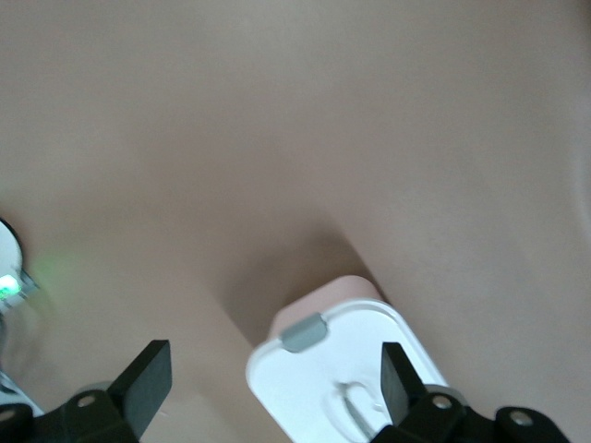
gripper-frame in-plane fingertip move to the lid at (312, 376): right by 0.029 m and down by 0.174 m
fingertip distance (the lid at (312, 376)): 0.359 m
